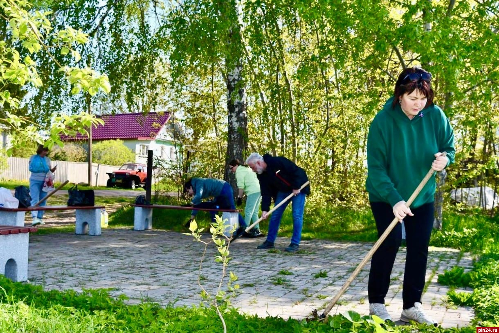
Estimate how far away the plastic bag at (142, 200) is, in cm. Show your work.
Edge pixels: (134, 202), (150, 202)
True span ≈ 37.4 cm
Span in pixels = 150 − 134 = 16 px
Focal length ≈ 550 px
Distance from the camera = focal length × true span / span in pixels = 550 × 37.4 / 16 = 1285.6 cm
